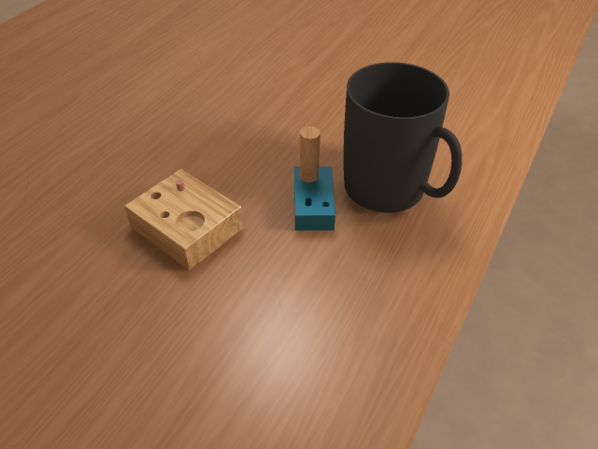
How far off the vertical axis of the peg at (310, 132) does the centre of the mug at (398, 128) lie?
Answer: around 9 cm
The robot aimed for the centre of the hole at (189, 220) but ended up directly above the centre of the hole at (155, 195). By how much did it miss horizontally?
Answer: around 5 cm
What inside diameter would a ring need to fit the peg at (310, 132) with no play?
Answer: around 2 cm
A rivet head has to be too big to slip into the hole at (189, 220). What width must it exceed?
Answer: around 3 cm
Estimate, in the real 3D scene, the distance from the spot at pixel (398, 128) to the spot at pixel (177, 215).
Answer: around 23 cm
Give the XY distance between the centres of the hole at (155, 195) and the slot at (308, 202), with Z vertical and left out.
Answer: around 16 cm
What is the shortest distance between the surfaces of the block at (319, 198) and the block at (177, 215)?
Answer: around 5 cm
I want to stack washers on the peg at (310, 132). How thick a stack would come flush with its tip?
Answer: around 6 cm
